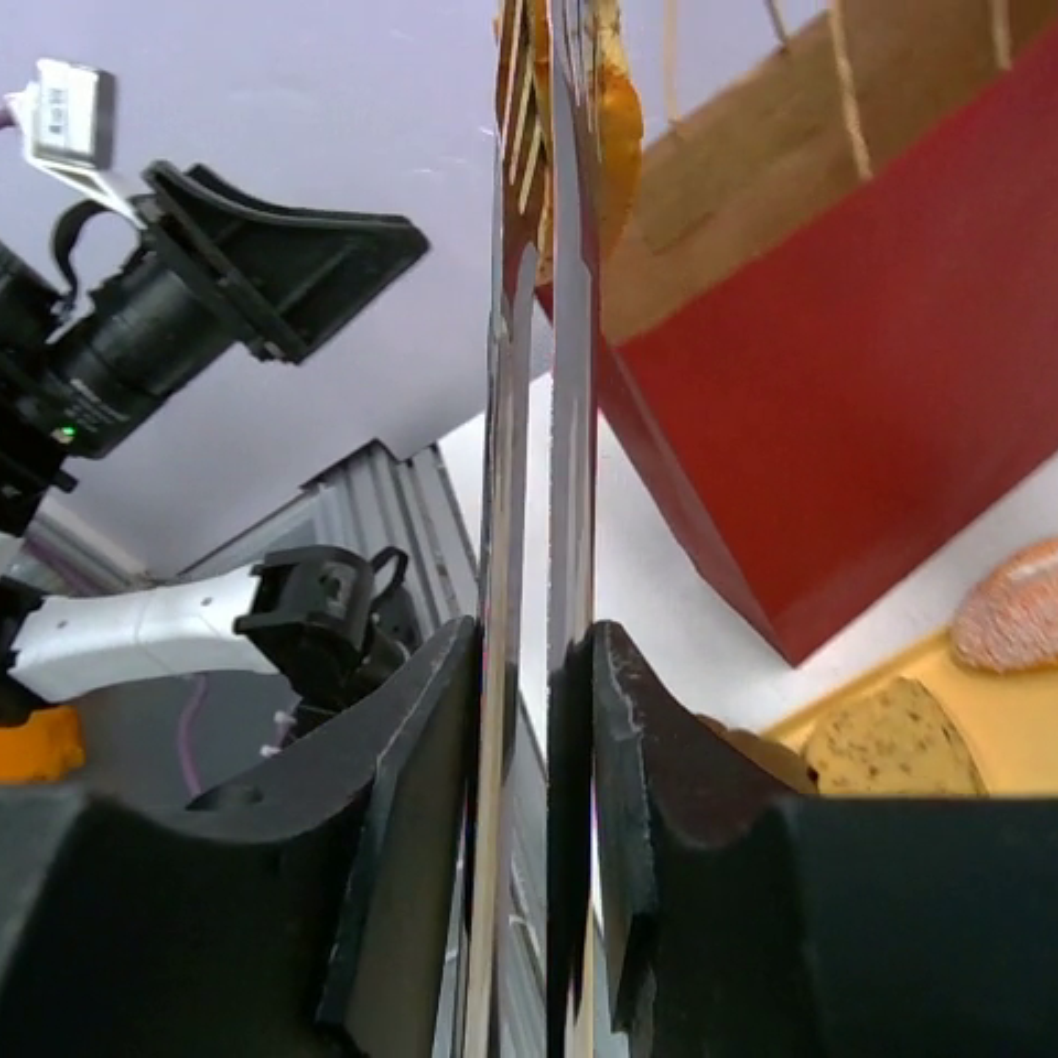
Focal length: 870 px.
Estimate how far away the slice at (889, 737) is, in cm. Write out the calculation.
True size ~ 7.6 cm
Edge pixels: (810, 737), (962, 737)
Size in the image = 962 - 810 = 152 px
Depth = focal length * true size / size in the image = 870 * 7.6 / 152 = 43.5 cm
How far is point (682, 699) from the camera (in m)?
0.554
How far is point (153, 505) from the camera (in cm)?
84.9
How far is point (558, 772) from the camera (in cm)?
12.0
